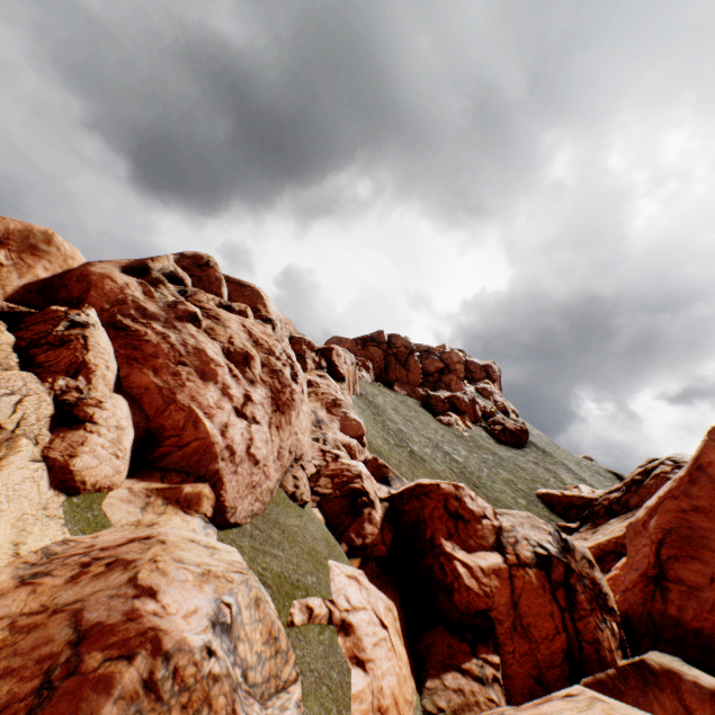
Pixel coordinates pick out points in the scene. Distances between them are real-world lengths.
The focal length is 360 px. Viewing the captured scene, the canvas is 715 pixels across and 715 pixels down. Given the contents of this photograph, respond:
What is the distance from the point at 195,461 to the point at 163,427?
123 cm

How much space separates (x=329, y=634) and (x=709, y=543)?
1791 cm

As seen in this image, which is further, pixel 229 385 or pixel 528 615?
pixel 528 615

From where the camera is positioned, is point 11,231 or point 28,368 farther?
point 11,231

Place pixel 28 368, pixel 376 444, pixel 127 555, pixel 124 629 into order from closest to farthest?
pixel 124 629, pixel 127 555, pixel 28 368, pixel 376 444

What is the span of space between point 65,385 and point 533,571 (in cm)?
1564

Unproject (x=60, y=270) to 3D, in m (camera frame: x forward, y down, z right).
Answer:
(10.64, -2.55, -8.79)

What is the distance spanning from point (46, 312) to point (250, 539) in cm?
787

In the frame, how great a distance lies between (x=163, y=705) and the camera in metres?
3.27

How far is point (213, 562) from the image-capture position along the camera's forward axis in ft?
16.6

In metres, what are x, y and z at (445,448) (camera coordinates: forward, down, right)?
(46.70, 11.89, 11.39)

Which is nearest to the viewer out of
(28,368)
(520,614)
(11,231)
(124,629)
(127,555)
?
(124,629)

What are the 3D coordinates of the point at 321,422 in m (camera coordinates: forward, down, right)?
(26.43, 4.83, -2.64)

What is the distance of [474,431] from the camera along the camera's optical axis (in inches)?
2411

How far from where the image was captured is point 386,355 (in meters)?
67.1

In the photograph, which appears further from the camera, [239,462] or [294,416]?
[294,416]

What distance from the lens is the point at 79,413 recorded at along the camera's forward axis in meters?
7.78

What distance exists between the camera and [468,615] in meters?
11.4

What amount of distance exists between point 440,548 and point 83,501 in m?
10.8

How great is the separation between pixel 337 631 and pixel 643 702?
9.01 m

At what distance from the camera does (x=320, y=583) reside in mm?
9584

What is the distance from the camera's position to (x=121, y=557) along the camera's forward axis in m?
4.98

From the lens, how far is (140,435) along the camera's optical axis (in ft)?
29.3
